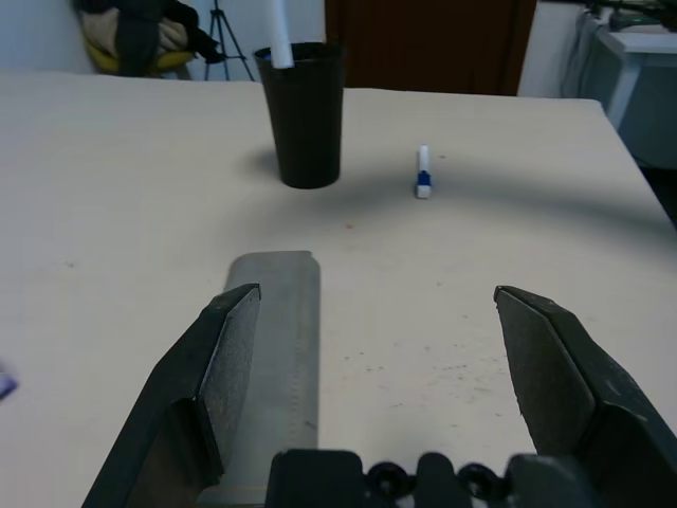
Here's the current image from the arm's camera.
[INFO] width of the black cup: 60 millimeters
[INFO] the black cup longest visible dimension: 133 millimeters
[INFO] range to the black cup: 342 millimeters
